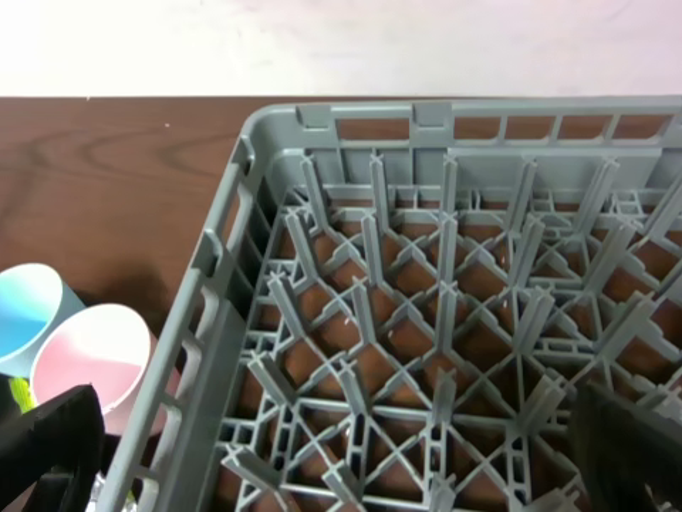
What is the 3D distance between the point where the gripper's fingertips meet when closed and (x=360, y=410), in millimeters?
218

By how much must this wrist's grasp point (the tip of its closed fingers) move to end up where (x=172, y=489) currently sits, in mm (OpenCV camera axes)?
(-96, 101, 170)

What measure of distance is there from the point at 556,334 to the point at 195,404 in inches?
9.73

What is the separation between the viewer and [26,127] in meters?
0.596

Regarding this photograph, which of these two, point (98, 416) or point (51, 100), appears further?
point (51, 100)

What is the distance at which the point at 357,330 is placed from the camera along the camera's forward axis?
35.4 centimetres

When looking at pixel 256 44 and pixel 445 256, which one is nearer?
pixel 445 256

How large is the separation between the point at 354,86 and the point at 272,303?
28.3 cm

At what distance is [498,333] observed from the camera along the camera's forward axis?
33.1cm

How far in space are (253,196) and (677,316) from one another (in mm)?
324

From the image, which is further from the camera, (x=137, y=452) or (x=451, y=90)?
(x=451, y=90)

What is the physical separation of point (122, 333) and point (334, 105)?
0.755ft

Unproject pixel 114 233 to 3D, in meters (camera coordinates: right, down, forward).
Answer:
(-0.228, -0.022, 0.460)

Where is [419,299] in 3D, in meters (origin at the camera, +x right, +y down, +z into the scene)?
(0.060, 0.033, 0.351)

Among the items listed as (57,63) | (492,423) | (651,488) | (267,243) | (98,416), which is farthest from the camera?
(57,63)

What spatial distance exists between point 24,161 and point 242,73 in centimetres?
28.8

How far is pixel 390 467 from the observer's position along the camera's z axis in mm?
293

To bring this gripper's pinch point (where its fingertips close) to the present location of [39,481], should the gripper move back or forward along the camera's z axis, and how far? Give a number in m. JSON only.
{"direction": "back", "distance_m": 0.019}

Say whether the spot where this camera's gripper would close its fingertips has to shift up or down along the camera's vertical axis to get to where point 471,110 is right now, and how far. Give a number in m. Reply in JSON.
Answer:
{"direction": "up", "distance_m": 0.144}

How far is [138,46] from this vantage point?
0.532 metres

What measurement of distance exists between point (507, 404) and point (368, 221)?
15.1 cm

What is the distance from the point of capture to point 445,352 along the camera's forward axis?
0.325 meters

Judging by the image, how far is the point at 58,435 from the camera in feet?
0.261

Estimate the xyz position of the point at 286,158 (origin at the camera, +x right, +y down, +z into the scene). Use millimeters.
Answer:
(-49, -86, 409)

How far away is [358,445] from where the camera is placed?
0.301 m

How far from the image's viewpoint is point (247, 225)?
0.367 meters

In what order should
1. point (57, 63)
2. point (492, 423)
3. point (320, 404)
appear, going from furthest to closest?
point (57, 63)
point (320, 404)
point (492, 423)
